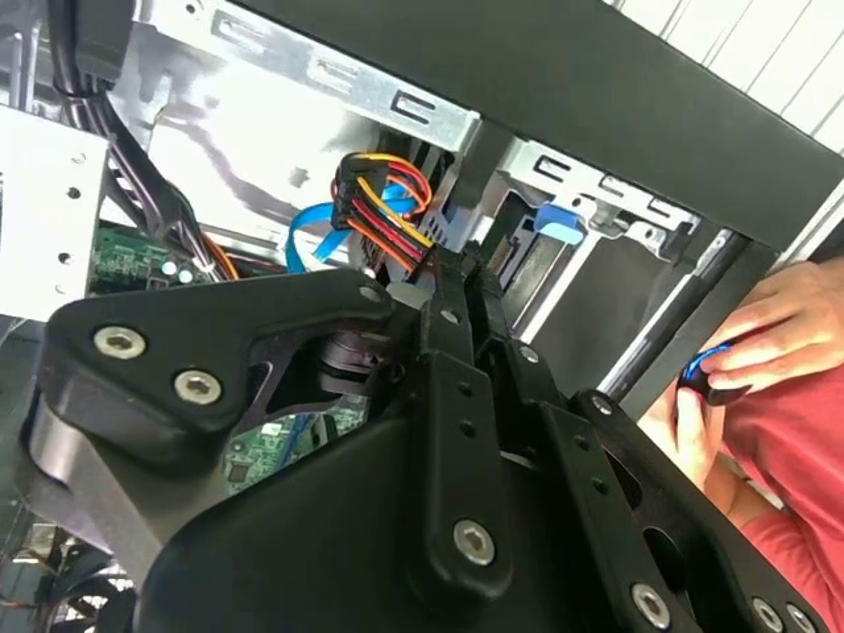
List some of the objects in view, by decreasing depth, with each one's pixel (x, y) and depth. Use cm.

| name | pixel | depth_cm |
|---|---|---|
| green circuit board | [251, 456] | 41.3 |
| black cable bundle | [82, 595] | 34.6 |
| green circuit board | [123, 260] | 29.8 |
| black cable bundle | [140, 190] | 17.4 |
| multicolored power cable | [394, 232] | 16.4 |

